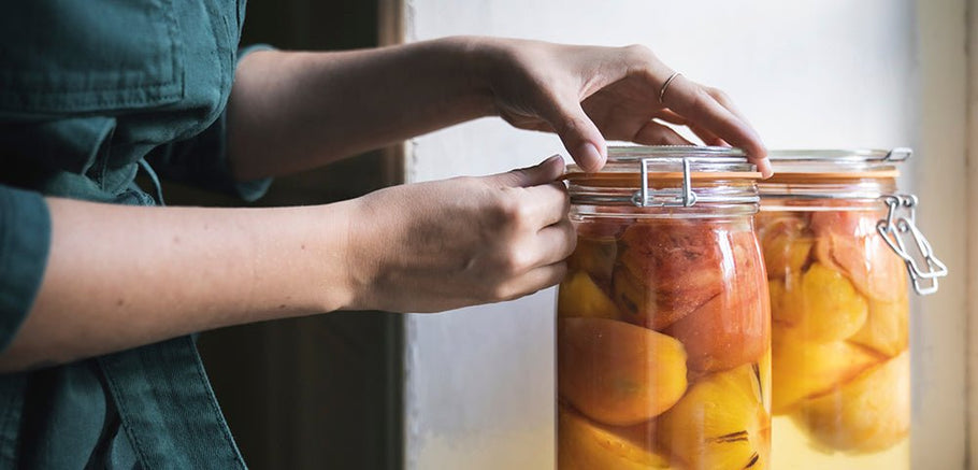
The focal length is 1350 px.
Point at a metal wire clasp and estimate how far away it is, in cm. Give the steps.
Location: (899, 244)
Edge pixels: (888, 195), (933, 293)
Size in pixels = √((933 − 888)² + (293 − 195)²) = 108 px
True size ≈ 6.4 cm
Depth = focal length × true size / size in pixels = 1350 × 6.4 / 108 = 80.0 cm
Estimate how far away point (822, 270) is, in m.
0.783
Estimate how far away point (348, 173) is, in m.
1.064
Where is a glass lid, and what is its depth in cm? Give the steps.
Location: (836, 162)
Edge pixels: (772, 165), (909, 157)
Size in pixels = √((909 − 772)² + (165 − 157)²) = 137 px
True size ≈ 8.1 cm
Depth = focal length × true size / size in pixels = 1350 × 8.1 / 137 = 79.8 cm
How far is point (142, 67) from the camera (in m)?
0.684
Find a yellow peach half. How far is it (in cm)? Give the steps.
Location: (618, 370)
Edge pixels: (558, 353), (685, 388)
Size in pixels = √((685 − 558)² + (388 − 353)²) = 132 px
True size ≈ 7.0 cm
Depth = focal length × true size / size in pixels = 1350 × 7.0 / 132 = 71.6 cm
